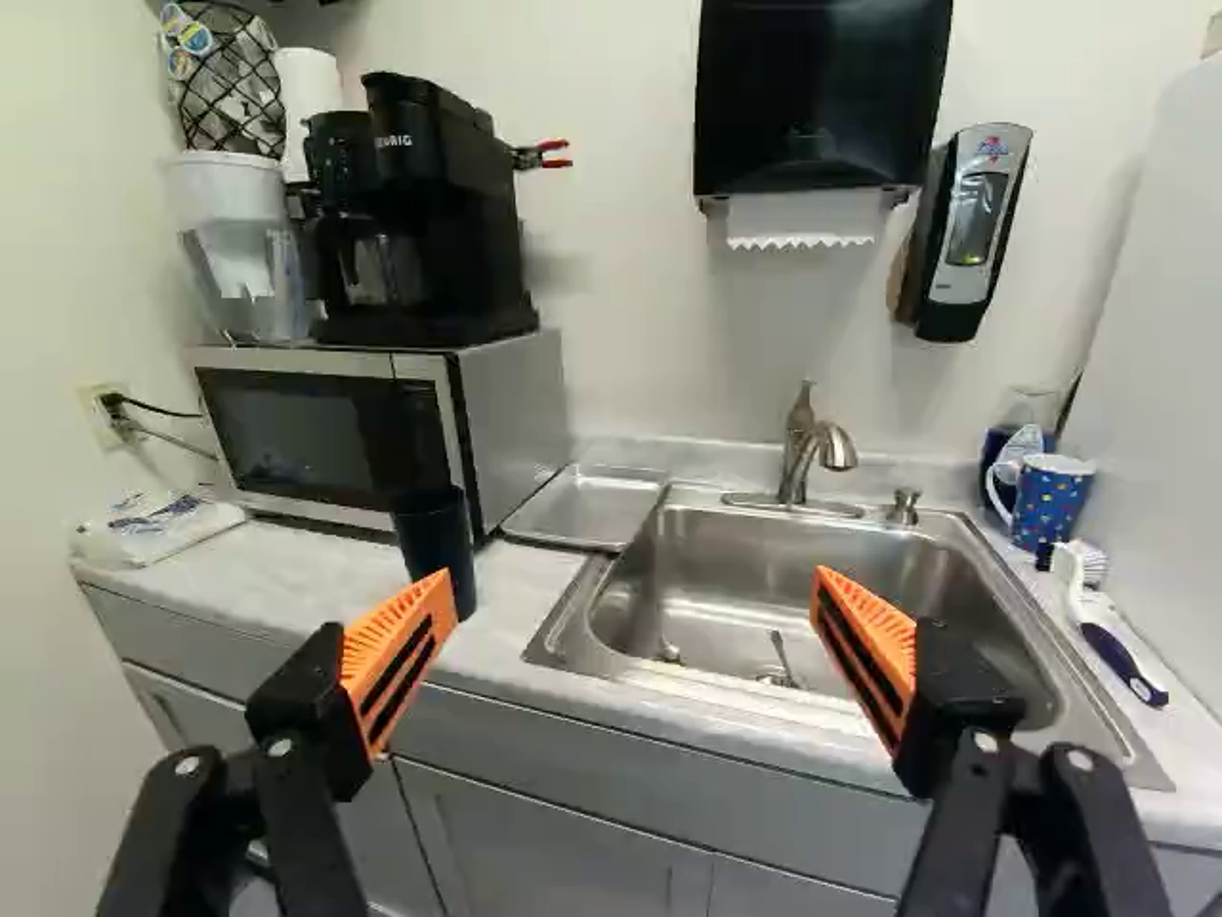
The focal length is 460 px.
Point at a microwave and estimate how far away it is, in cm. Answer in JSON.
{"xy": [344, 430], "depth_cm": 69.0}
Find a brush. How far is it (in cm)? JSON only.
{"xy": [1114, 646], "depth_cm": 49.9}
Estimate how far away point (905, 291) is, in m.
0.780
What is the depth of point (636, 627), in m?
0.782
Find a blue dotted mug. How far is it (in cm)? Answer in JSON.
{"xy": [1049, 503], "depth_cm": 68.2}
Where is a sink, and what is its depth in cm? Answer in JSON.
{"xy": [697, 675], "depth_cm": 50.8}
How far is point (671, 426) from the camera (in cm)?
100.8
